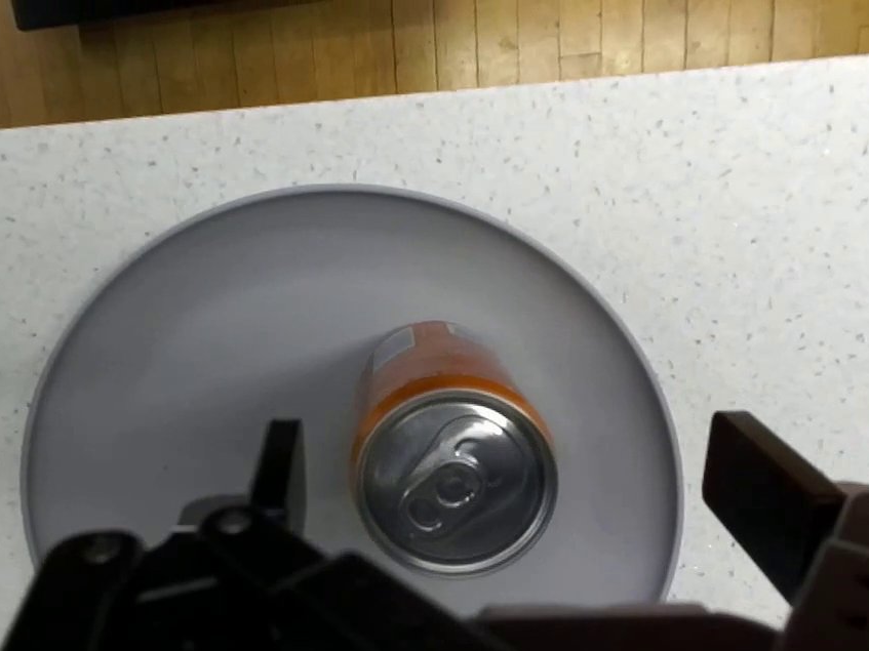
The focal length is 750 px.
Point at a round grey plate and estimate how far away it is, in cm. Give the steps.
Pixel: (228, 331)
Opposite edges: (55, 353), (672, 434)
Size in the image = √((672 - 55)² + (434 - 353)²) = 622 px
Physical size ≈ 24.2 cm
Distance from the camera = focal length · physical size / size in the image = 750 · 24.2 / 622 = 29.2 cm
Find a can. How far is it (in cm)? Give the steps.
Pixel: (456, 478)
Opposite edges: (353, 448), (552, 448)
Size in the image = 552 - 353 = 199 px
Physical size ≈ 5.2 cm
Distance from the camera = focal length · physical size / size in the image = 750 · 5.2 / 199 = 19.6 cm
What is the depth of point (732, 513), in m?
0.152
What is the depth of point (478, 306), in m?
0.289
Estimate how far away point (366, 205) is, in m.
0.278
